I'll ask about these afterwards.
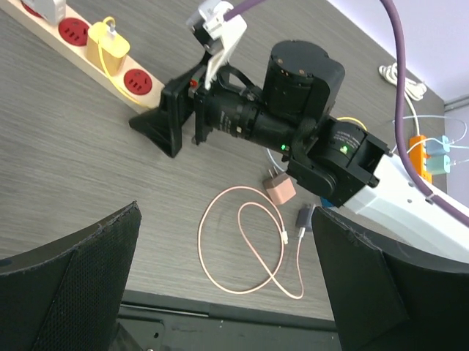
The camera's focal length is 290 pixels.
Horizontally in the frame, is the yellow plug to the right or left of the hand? left
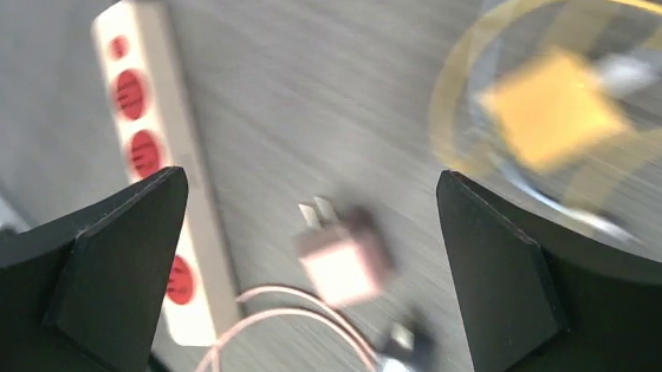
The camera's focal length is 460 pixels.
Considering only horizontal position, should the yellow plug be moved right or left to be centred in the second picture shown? left
